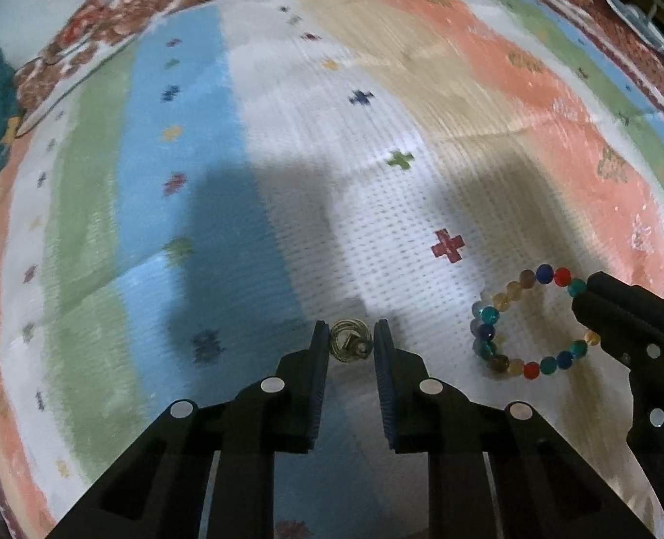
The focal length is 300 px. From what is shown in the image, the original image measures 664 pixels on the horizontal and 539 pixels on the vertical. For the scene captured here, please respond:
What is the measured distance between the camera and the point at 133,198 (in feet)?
0.59

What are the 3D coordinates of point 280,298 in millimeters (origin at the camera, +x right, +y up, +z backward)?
(-26, -15, -152)

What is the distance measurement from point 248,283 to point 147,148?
0.506 feet

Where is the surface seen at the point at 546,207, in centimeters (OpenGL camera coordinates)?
(13.9, 3.9, -15.4)

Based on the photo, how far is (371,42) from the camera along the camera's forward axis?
213 millimetres

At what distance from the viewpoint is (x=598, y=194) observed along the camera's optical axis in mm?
156

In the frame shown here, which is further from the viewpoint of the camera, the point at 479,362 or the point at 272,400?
the point at 479,362

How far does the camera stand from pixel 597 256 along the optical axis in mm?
144

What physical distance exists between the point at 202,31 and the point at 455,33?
11.46 inches

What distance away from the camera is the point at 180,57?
0.23 metres

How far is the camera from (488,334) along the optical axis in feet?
0.45

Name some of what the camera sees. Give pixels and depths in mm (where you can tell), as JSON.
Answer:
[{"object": "bracelet", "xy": [530, 322]}, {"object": "small brass-coloured ring", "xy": [349, 347]}, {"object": "striped mat", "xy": [297, 157], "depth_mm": 174}]

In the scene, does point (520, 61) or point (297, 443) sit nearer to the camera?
point (297, 443)

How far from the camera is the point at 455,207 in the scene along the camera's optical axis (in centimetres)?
15.9

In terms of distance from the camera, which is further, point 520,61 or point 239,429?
point 520,61

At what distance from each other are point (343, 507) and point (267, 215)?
6.61 inches

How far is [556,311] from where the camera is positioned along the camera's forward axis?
13.7 centimetres

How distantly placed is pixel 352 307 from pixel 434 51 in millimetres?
237
